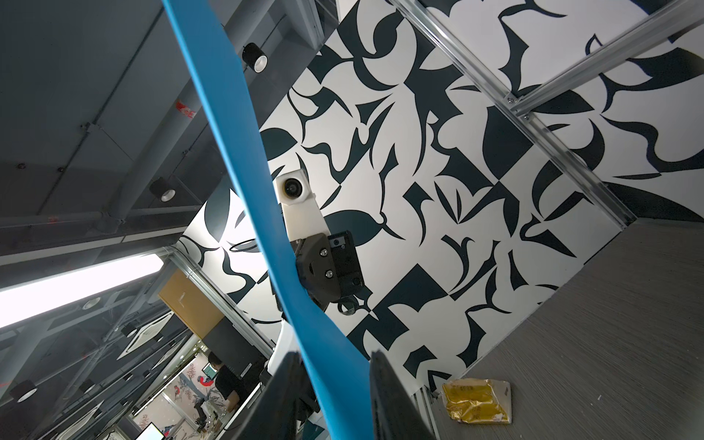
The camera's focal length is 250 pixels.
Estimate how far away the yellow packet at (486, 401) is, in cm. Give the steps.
True size ≈ 15.8 cm
Edges: (443, 401), (511, 401)
Size in pixels = 511 - 443 = 68 px
Depth = focal length · true size / size in pixels = 250 · 15.8 / 68 = 58.1 cm
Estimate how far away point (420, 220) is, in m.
0.742
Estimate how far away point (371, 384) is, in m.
0.081
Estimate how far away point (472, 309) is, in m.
0.752
